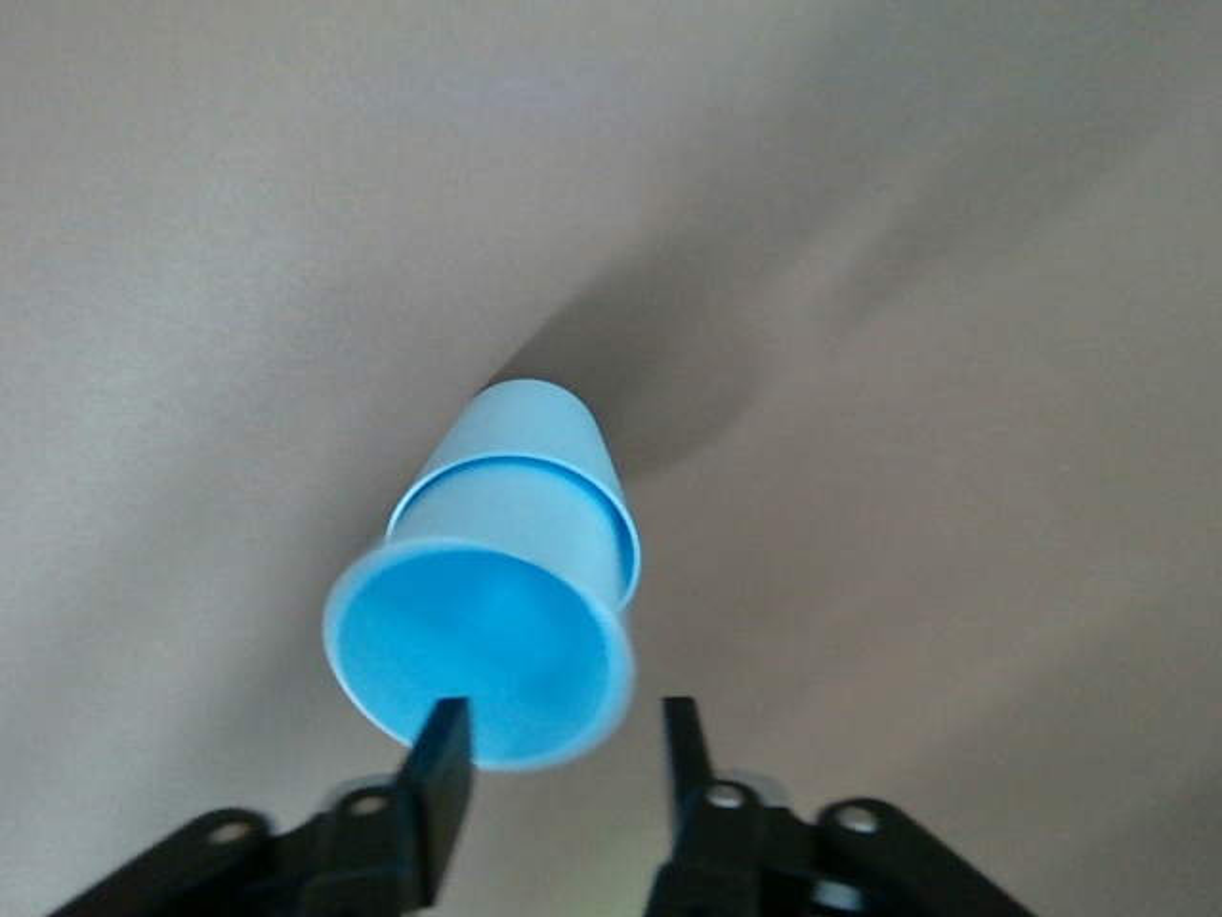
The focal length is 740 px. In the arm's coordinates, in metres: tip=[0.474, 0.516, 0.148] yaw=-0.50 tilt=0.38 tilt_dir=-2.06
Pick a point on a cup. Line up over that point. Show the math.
Cup: pixel (485, 574)
Going straight down, the gripper lands at: (571, 641)
Offset right in the picture ~ -0.025 m
Offset up in the picture ~ 0.002 m
Picture right, in the arm's axes = (cos(yaw), sin(yaw)) = (cos(-0.50), sin(-0.50)) = (0.878, -0.479)
Picture up, in the arm's axes = (-sin(yaw), cos(yaw)) = (0.479, 0.878)
Move = offset right * picture right + offset up * picture up = -0.025 * (0.878, -0.479) + 0.002 * (0.479, 0.878) = (-0.021, 0.014) m
New position = tip + move = (0.474, 0.516) + (-0.021, 0.014) = (0.453, 0.530) m
Distance to move = sqrt((-0.021)**2 + 0.014**2) = 0.025 m
Lined up before moving (within 0.02 m)? 0.025 >= 0.02, so no
